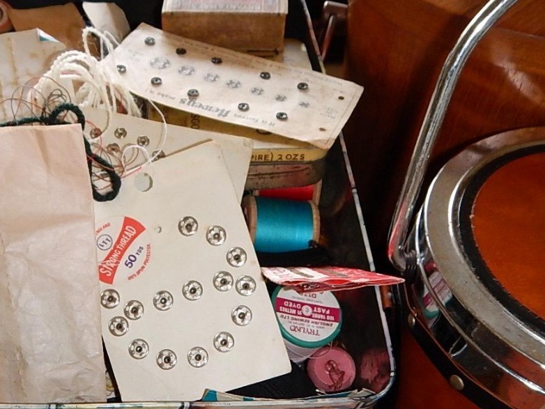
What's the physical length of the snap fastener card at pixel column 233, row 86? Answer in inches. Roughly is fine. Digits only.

4

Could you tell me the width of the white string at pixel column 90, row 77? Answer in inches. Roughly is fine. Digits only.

2

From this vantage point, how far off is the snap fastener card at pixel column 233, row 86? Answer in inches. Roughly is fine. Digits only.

18

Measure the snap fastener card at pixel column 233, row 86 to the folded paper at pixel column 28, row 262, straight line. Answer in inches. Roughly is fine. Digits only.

5

